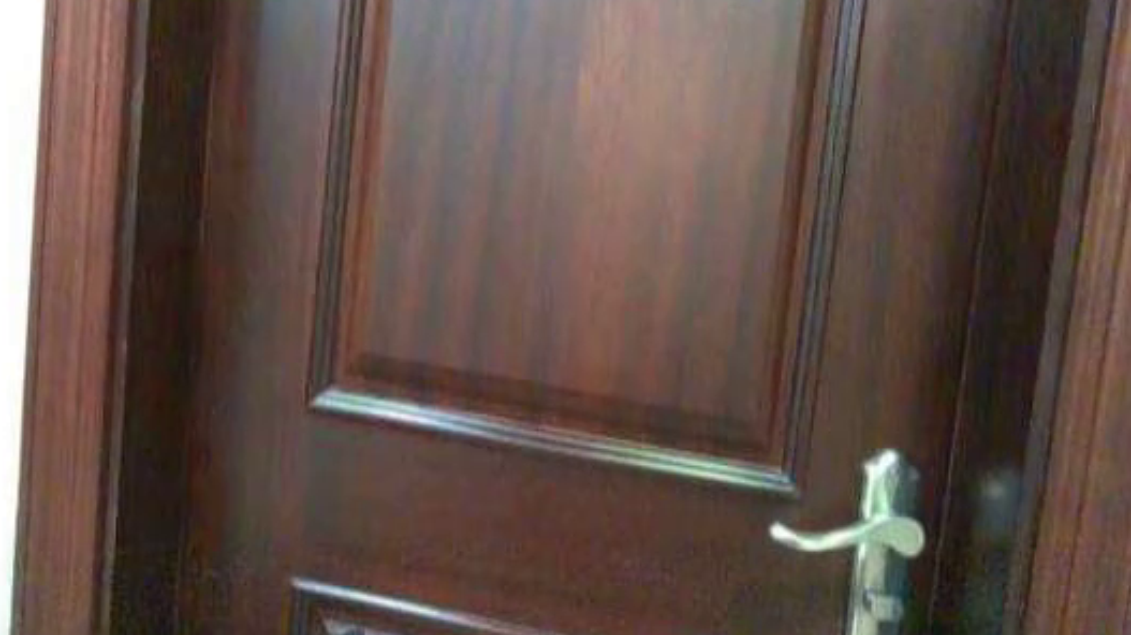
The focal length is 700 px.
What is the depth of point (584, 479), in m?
0.605
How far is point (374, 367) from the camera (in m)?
0.627
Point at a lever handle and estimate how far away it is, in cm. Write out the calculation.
Pixel: (900, 533)
Opposite edges: (771, 536), (923, 536)
Apparent size = 923 - 771 = 152 px
True size: about 11.5 cm
Depth = focal length * true size / apparent size = 700 * 11.5 / 152 = 53.0 cm
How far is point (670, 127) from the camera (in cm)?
59.4
